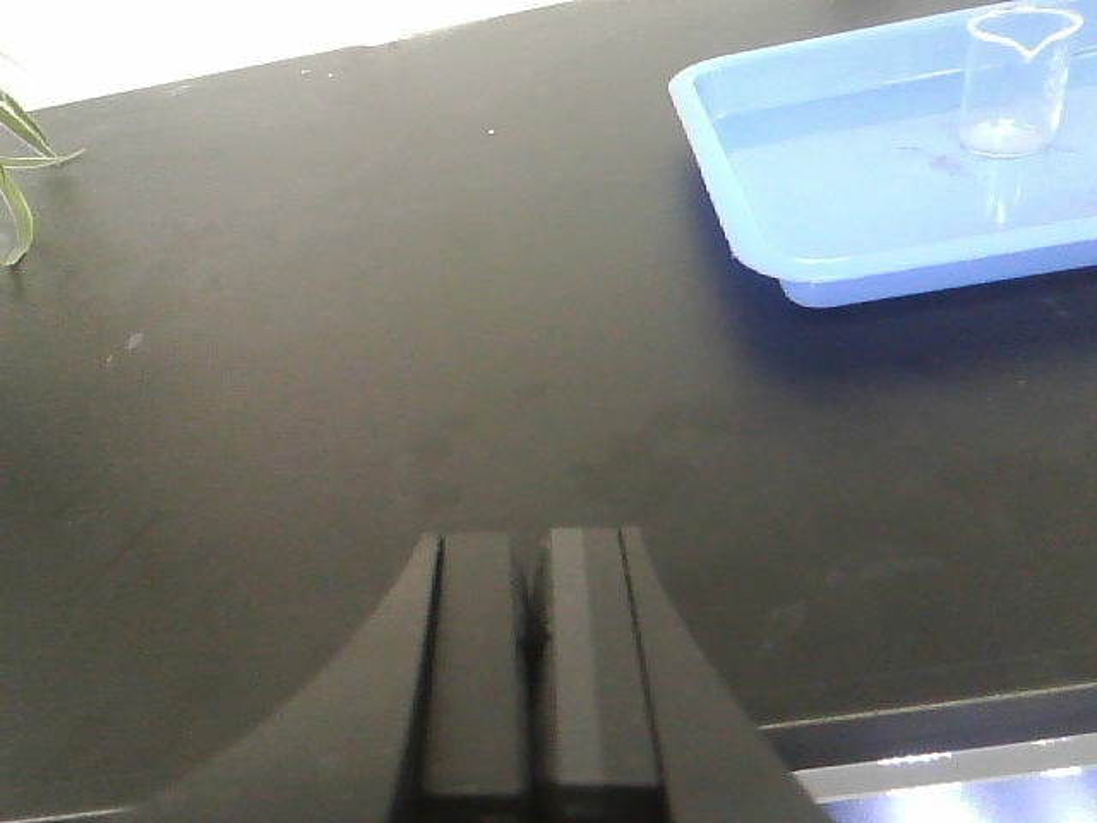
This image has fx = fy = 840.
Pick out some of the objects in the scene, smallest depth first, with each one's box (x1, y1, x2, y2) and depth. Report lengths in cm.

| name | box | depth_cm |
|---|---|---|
| clear glass beaker | [958, 3, 1083, 158] | 40.8 |
| blue plastic tray | [670, 9, 1097, 307] | 44.5 |

